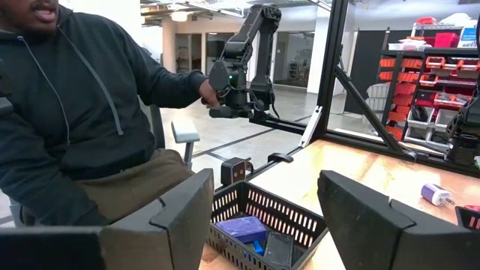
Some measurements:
### Relative to the gripper, is the tray at (289, 217) on the left?
(a) Yes
(b) No
(b)

### Is the tray at (289, 217) higher or lower than the gripper's aim point in the wrist camera, and by what distance?
(a) up by 17.1 centimetres
(b) down by 17.1 centimetres
(b)

### In the direction the fingers point, how far is the tray at (289, 217) ahead of the jaws?
(a) 9.2 centimetres
(b) 18.4 centimetres
(b)

